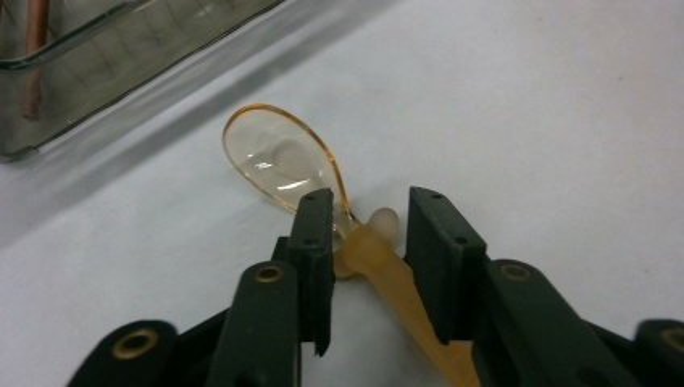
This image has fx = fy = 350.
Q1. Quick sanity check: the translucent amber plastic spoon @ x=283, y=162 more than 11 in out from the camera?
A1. Nope

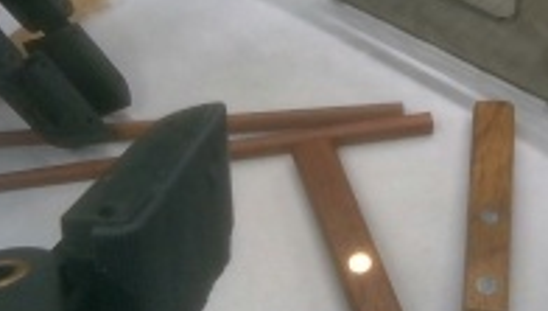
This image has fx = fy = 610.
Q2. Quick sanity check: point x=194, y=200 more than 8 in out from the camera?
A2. Nope

